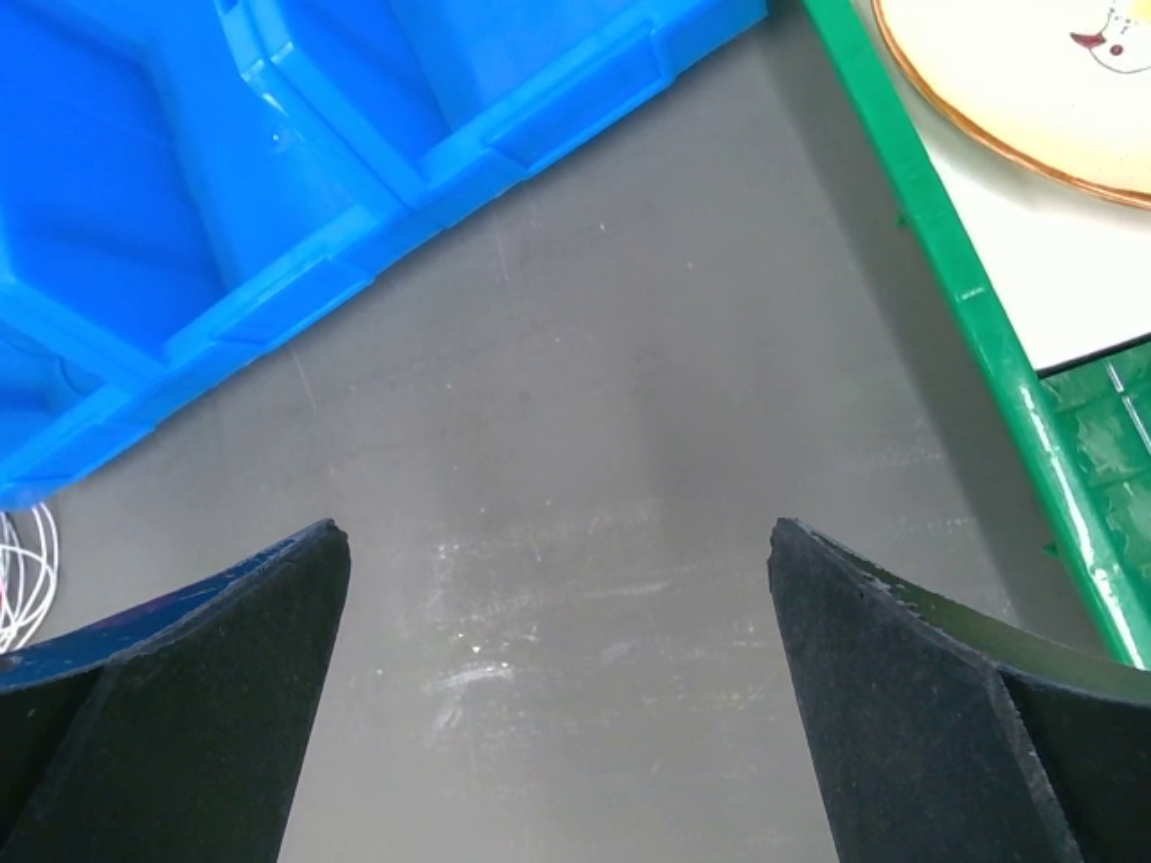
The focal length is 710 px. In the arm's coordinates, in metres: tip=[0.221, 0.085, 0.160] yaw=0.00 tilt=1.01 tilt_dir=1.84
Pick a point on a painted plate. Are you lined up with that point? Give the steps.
Painted plate: pixel (1045, 80)
Where the gripper would land if lowered straight down: (702, 518)
Gap right in the picture ≈ 0.120 m
Gap up in the picture ≈ 0.145 m
Picture right, in the arm's axes = (cos(yaw), sin(yaw)) = (cos(0.00), sin(0.00)) = (1.000, 0.000)
Picture up, in the arm's axes = (-sin(yaw), cos(yaw)) = (0.000, 1.000)
Move = gap right · picture right + gap up · picture up = 0.120 · (1.000, 0.000) + 0.145 · (0.000, 1.000) = (0.120, 0.145) m
New position = tip + move = (0.221, 0.085) + (0.120, 0.145) = (0.341, 0.230) m
Length of the move = √(0.120² + 0.145²) = 0.188 m
Lined up (within 0.02 m)? 0.188 ≥ 0.02, so no
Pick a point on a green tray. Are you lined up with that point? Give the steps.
Green tray: pixel (1081, 423)
Where the gripper would land if lowered straight down: (702, 518)
Gap right in the picture ≈ 0.132 m
Gap up in the picture ≈ 0.035 m
Picture right, in the arm's axes = (cos(yaw), sin(yaw)) = (cos(0.00), sin(0.00)) = (1.000, 0.000)
Picture up, in the arm's axes = (-sin(yaw), cos(yaw)) = (0.000, 1.000)
Move = gap right · picture right + gap up · picture up = 0.132 · (1.000, 0.000) + 0.035 · (0.000, 1.000) = (0.132, 0.035) m
New position = tip + move = (0.221, 0.085) + (0.132, 0.035) = (0.353, 0.120) m
Length of the move = √(0.132² + 0.035²) = 0.137 m
Lined up (within 0.02 m)? 0.137 ≥ 0.02, so no
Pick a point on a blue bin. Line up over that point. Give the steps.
Blue bin: pixel (218, 166)
Where the gripper would land if lowered straight down: (702, 518)
Gap right in the picture ≈ -0.262 m
Gap up in the picture ≈ 0.188 m
Picture right, in the arm's axes = (cos(yaw), sin(yaw)) = (cos(0.00), sin(0.00)) = (1.000, 0.000)
Picture up, in the arm's axes = (-sin(yaw), cos(yaw)) = (0.000, 1.000)
Move = gap right · picture right + gap up · picture up = -0.262 · (1.000, 0.000) + 0.188 · (0.000, 1.000) = (-0.262, 0.188) m
New position = tip + move = (0.221, 0.085) + (-0.262, 0.188) = (-0.041, 0.273) m
Length of the move = √((-0.262)² + 0.188²) = 0.322 m
Lined up before the move (within 0.02 m)? 0.322 ≥ 0.02, so no
